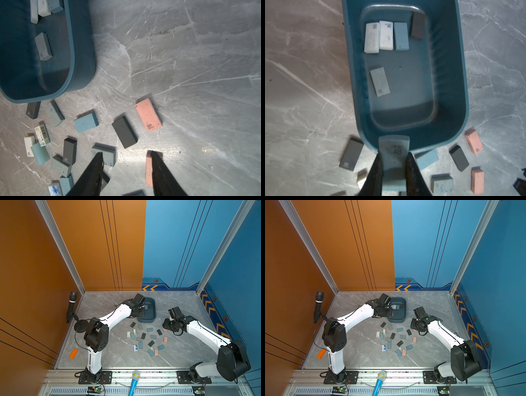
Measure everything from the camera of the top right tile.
Question: I'm trying to tell which is farther from the camera, the dark teal storage box seen at x=462, y=85 or the pale grey eraser seen at x=394, y=145.
Answer: the dark teal storage box

Question: In this image, is the spot at x=396, y=50 over 47 cm away from the camera? Yes or no?
Answer: no

Question: camera distance: the spot at x=468, y=65 less than the spot at x=289, y=124? Yes or no?
Answer: no

Question: Camera distance of the spot at x=518, y=112?
Answer: 28 cm

Question: Would you say the spot at x=471, y=122 sits under 50 cm away from the camera? Yes or no?
Answer: yes

Question: In the actual world, the dark teal storage box seen at x=462, y=85 is how far from the pale grey eraser seen at x=394, y=145?
Answer: 14 cm

Question: how far away is the spot at x=280, y=30 from the camera in this shot
Answer: 17 cm

